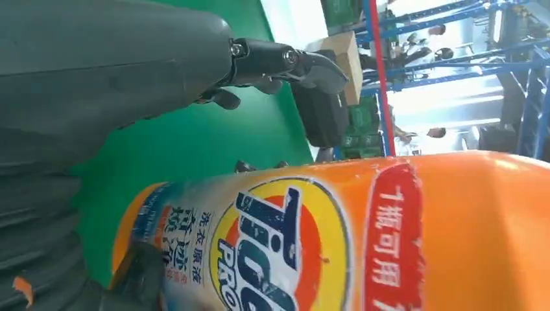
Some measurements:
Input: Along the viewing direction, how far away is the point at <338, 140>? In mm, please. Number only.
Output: 754
